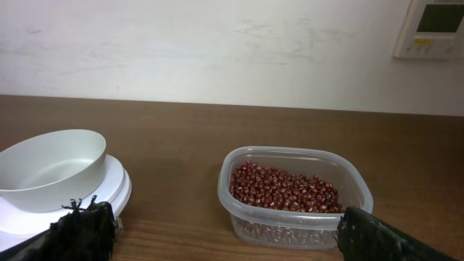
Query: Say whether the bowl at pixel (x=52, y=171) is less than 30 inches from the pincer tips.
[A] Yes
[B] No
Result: [A]
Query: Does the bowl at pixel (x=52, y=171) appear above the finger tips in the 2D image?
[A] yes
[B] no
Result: [A]
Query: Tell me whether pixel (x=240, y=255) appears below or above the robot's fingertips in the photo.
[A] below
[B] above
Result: [A]
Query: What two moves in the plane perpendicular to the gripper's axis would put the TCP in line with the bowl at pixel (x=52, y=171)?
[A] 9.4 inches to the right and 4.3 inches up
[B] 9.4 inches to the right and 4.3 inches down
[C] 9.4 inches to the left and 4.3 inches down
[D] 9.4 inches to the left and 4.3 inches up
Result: [C]
